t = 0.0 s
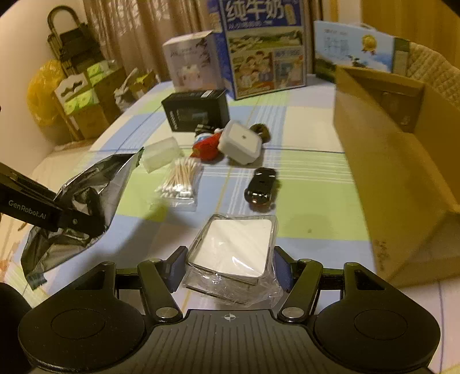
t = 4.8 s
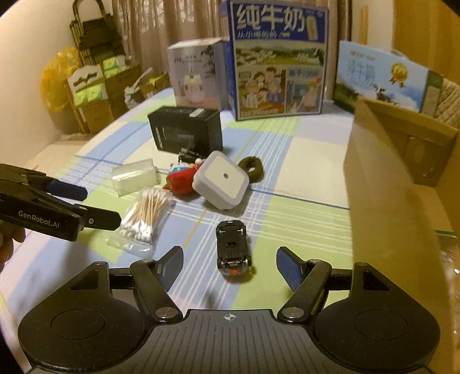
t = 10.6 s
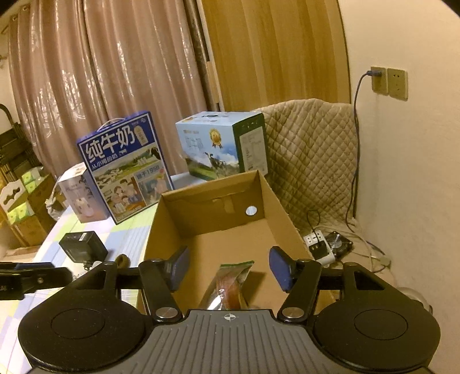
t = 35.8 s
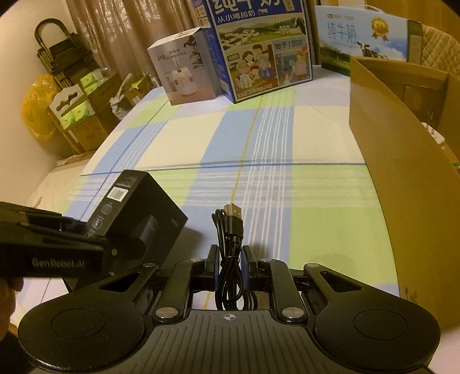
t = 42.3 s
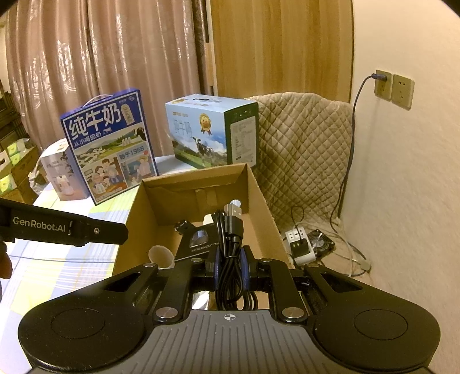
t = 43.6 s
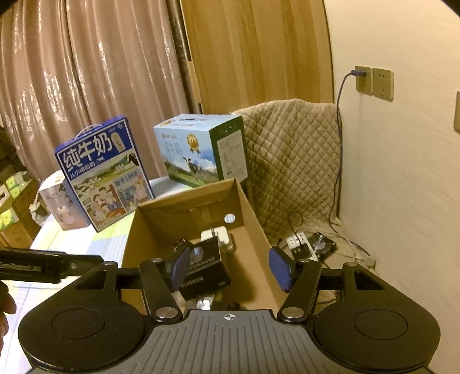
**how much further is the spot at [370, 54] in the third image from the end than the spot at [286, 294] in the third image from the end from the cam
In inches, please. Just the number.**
10.5

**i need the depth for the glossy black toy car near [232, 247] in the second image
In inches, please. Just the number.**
8.3

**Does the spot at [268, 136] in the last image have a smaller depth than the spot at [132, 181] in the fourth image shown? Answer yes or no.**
No.

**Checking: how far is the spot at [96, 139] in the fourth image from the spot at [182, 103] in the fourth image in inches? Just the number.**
34.4

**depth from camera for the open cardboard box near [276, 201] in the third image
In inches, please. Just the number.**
13.7

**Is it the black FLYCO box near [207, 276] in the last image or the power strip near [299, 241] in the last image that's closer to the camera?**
black FLYCO box

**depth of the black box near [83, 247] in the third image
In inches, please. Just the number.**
17.4

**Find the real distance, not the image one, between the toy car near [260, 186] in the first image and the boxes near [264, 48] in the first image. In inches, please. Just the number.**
15.0

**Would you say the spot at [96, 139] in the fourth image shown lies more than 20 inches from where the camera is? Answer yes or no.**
Yes.

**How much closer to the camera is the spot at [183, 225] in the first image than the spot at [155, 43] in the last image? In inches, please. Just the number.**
33.2

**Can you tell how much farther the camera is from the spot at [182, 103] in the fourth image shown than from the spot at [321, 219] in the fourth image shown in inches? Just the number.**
11.6

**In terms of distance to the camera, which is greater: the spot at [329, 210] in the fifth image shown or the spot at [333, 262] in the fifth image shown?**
spot at [329, 210] in the fifth image shown

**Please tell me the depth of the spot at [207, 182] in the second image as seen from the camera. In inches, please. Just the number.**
9.8

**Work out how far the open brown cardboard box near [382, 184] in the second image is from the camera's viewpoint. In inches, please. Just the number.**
5.9

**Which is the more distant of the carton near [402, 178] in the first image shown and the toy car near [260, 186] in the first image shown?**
toy car

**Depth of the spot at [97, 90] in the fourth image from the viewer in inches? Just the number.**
37.7

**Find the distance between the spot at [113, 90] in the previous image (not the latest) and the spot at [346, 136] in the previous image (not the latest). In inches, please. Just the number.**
59.5

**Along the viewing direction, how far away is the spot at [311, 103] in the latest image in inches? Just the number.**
26.4

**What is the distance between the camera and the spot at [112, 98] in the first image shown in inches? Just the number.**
42.3

